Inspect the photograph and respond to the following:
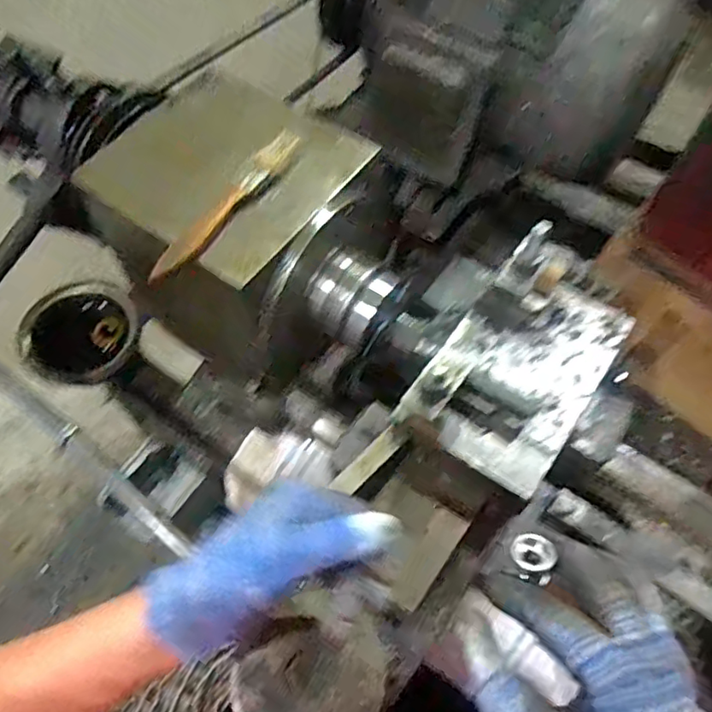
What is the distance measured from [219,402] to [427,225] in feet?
1.02

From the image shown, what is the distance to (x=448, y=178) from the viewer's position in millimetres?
624

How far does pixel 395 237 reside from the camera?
677 mm

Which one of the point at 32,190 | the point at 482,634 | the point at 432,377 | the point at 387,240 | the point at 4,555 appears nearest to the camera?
the point at 482,634

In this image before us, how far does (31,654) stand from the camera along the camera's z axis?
0.31 m

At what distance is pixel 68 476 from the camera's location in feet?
4.55

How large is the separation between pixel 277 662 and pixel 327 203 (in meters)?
0.31

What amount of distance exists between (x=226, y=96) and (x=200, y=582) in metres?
0.40

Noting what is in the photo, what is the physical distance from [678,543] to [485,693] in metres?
0.31

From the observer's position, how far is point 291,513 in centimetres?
31.2

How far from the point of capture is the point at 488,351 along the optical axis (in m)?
0.47

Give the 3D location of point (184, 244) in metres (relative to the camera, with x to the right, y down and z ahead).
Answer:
(-0.114, -0.074, 0.384)

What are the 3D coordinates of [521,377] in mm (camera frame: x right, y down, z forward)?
(127, 16, 460)

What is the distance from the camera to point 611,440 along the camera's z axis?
0.49 m

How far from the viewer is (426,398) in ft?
1.34

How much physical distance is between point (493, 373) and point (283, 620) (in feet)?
0.78

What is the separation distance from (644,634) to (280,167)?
1.164 ft

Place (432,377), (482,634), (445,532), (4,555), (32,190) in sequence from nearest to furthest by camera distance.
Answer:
(482,634)
(432,377)
(445,532)
(32,190)
(4,555)

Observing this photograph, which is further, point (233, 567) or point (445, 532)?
point (445, 532)

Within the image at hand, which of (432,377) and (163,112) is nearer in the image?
(432,377)

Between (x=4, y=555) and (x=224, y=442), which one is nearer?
(x=224, y=442)

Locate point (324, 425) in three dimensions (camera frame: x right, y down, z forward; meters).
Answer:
(-0.028, 0.062, 0.524)

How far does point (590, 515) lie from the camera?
450mm
